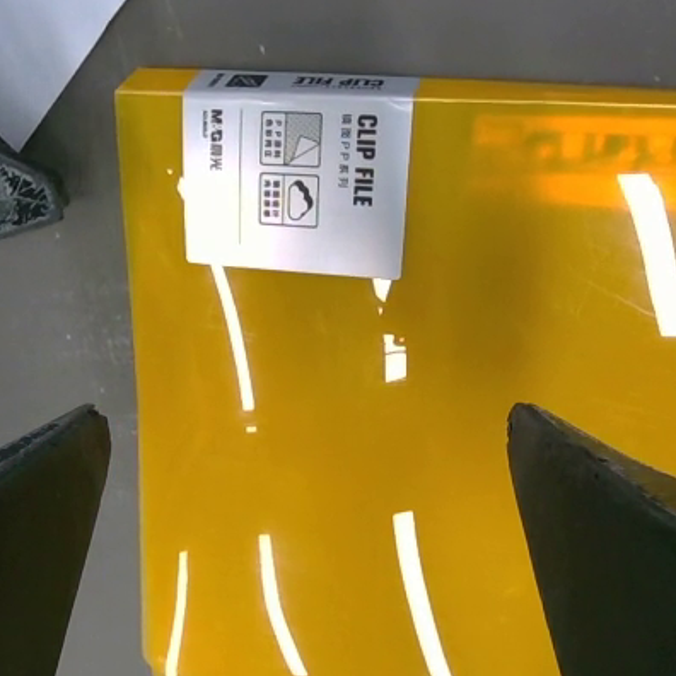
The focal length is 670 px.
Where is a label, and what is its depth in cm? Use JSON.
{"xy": [296, 157], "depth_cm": 20.3}
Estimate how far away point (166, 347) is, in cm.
23.4
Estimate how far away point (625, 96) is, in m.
0.187
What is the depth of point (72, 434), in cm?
12.5
